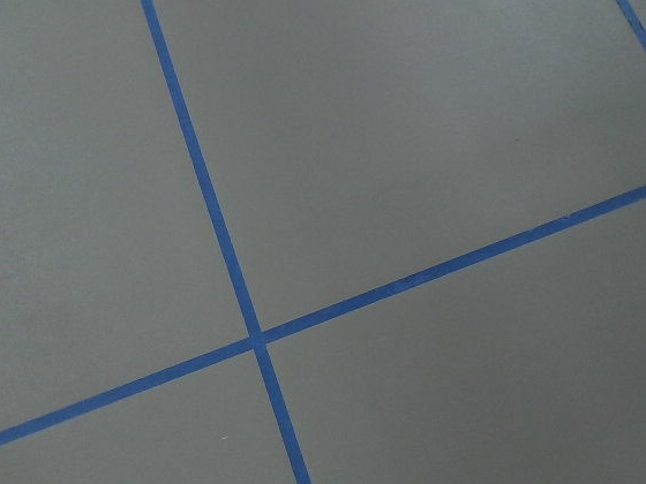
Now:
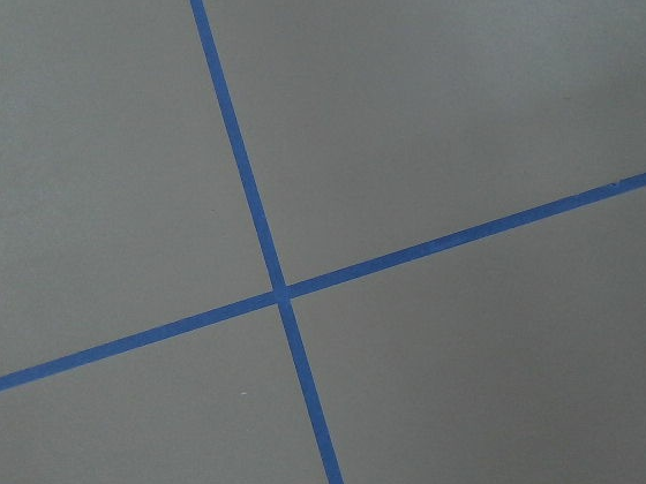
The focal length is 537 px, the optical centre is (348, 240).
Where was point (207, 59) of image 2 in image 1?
[180, 122]
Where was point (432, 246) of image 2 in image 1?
[397, 285]
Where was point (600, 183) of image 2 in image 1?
[552, 217]
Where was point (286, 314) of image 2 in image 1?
[263, 359]
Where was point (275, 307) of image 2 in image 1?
[251, 352]
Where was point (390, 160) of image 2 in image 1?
[354, 207]
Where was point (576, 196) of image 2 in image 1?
[531, 231]
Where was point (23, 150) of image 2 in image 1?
[12, 217]
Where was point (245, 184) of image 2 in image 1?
[219, 238]
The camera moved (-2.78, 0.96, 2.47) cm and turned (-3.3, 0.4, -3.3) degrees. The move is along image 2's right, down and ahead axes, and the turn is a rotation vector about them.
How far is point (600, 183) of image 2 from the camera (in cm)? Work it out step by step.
Match in image 1: (552, 217)
Lens distortion: small
Without the rotation = (552, 217) rotated by (3.3, -0.4, 3.3) degrees = (550, 198)
Shift in x = 550 − 600 = -50 px
Pixels from centre = 550 − 348 = 202 px
Depth = (focal length × move right − pixels from centre × move ahead) / shift = (537 × (-2.78) − 202 × 2.47) / (-50) = (-1492.86 − 498.94) / (-50) = -1991.8 / (-50) = 39.8 cm
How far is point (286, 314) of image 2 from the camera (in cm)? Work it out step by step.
Match in image 1: (263, 359)
Lens distortion: small
Without the rotation = (263, 359) rotated by (3.3, -0.4, 3.3) degrees = (254, 322)
Shift in x = 254 − 286 = -32 px
Pixels from centre = 254 − 348 = -94 px
Depth = (focal length × move right − pixels from centre × move ahead) / shift = (537 × (-2.78) − (-94) × 2.47) / (-32) = (-1492.86 − (-232.18)) / (-32) = -1260.68 / (-32) = 39.4 cm
